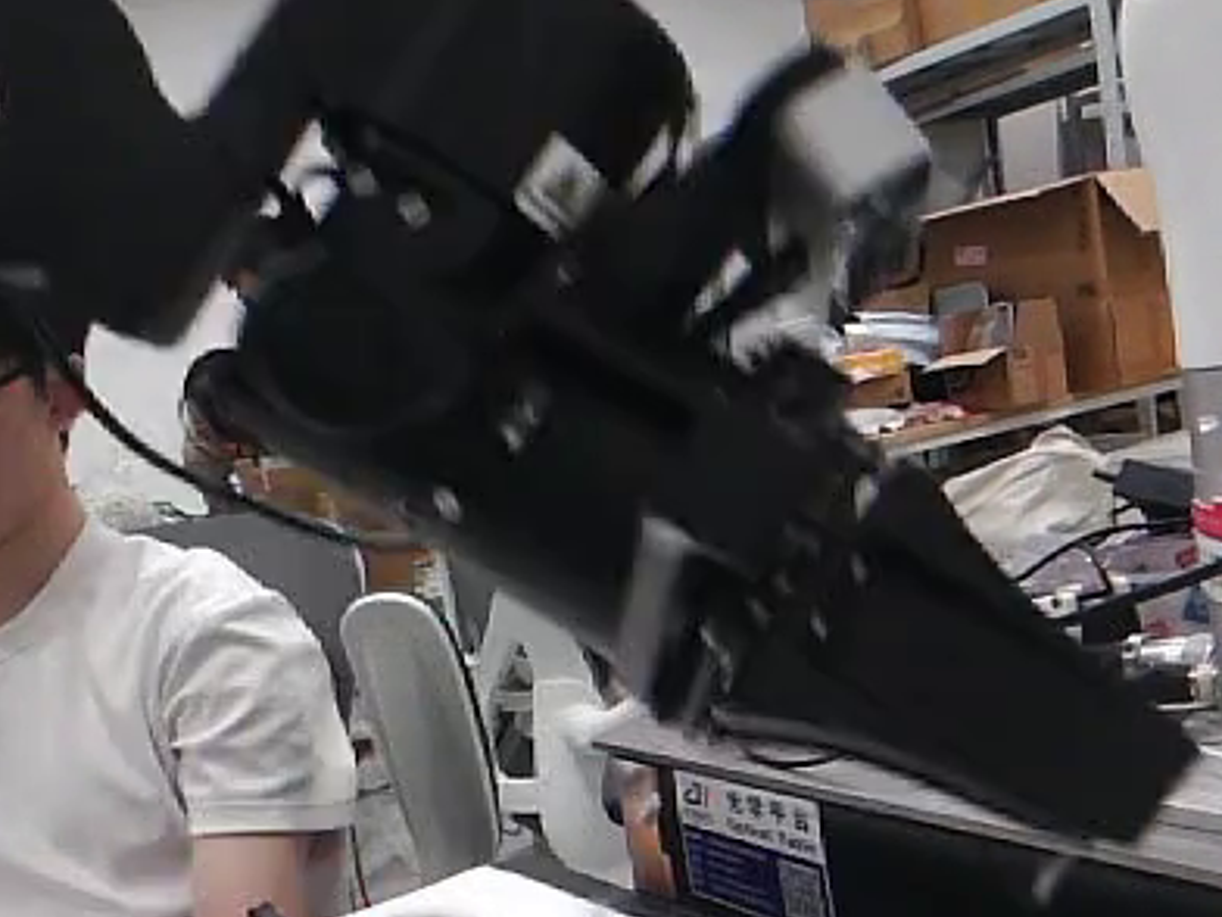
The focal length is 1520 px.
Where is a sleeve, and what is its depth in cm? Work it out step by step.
Position in the image: (263, 750)
Edge pixels: (226, 587), (278, 831)
Size in pixels = √((278 - 226)² + (831 - 587)²) = 249 px
Physical size ≈ 16.3 cm
Depth = focal length × physical size / size in pixels = 1520 × 16.3 / 249 = 99.5 cm
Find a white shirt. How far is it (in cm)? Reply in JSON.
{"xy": [20, 778], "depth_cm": 96.2}
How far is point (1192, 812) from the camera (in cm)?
52.9
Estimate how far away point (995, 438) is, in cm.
347.7
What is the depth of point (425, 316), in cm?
25.0
